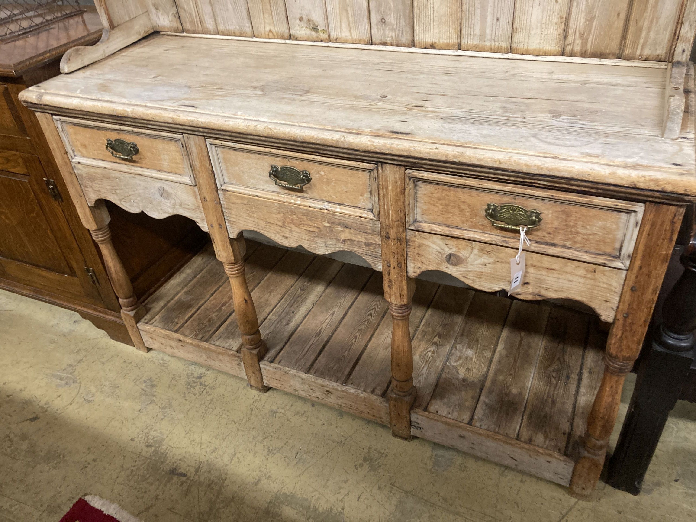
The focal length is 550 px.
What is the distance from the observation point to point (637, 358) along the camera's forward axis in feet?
5.48

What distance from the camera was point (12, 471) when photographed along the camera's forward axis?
1.82 metres

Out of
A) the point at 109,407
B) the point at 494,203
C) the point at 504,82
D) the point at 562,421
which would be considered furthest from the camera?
the point at 109,407

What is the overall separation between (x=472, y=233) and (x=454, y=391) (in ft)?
2.34

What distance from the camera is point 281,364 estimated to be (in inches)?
75.2

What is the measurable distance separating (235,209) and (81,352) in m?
1.18

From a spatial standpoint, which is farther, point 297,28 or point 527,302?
point 527,302

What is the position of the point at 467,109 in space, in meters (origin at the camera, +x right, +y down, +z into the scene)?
(0.27, -0.34, 1.26)

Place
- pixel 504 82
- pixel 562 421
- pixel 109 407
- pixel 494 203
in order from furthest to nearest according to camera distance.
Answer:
pixel 109 407
pixel 562 421
pixel 504 82
pixel 494 203

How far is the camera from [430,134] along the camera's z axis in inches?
45.9

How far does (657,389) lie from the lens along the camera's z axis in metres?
1.41

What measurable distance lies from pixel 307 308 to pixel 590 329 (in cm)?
103

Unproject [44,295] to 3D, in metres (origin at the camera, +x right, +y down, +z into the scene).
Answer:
(-1.29, 0.15, 2.35)

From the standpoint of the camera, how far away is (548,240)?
1173 mm

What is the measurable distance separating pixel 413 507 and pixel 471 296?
81cm

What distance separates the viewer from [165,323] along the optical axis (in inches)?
83.7

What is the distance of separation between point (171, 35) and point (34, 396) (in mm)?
1422

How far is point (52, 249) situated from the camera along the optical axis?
7.00 feet

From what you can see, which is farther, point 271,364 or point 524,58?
point 271,364

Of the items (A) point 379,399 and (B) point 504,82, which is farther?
(A) point 379,399

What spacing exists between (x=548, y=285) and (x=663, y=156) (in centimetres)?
35

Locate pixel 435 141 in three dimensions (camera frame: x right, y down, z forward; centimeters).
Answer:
(18, -25, 115)

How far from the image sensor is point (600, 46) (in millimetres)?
1429
